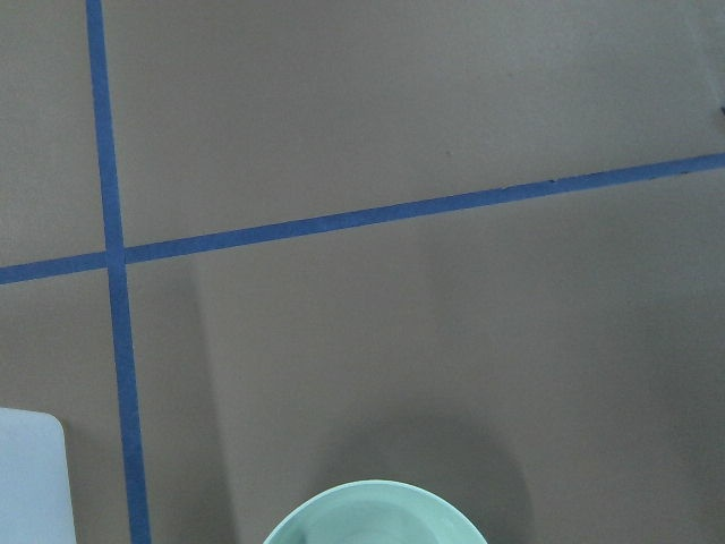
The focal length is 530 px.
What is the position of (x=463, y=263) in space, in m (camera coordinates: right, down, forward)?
(0.059, -0.007, 0.309)

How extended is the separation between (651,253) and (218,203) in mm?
260

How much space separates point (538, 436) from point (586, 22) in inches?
10.65

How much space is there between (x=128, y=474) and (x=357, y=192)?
19.8 cm

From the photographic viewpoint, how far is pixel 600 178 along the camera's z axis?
326 millimetres

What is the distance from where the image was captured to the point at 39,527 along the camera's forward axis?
0.749 feet

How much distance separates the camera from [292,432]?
0.282 metres

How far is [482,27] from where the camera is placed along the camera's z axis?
34.5 cm

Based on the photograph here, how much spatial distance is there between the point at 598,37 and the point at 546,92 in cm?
5.7

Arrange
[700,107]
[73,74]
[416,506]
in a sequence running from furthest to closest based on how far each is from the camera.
1. [700,107]
2. [73,74]
3. [416,506]

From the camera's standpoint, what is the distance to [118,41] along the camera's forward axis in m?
0.327

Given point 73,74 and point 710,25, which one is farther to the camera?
point 710,25

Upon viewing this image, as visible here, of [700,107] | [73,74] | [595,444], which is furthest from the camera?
[700,107]

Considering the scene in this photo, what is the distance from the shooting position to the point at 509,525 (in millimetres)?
278

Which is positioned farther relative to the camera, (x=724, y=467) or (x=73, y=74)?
(x=73, y=74)

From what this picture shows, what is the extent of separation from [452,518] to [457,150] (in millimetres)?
207

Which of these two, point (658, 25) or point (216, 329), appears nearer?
point (216, 329)

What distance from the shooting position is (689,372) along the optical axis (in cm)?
30.2

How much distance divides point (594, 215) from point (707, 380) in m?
0.114

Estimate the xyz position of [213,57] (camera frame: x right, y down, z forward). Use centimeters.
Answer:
(-9.3, -13.6, 32.9)

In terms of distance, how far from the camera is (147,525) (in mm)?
268

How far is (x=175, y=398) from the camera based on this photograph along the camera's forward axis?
282mm

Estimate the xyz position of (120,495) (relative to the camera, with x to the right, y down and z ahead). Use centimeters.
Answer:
(-12.5, 11.3, 27.0)
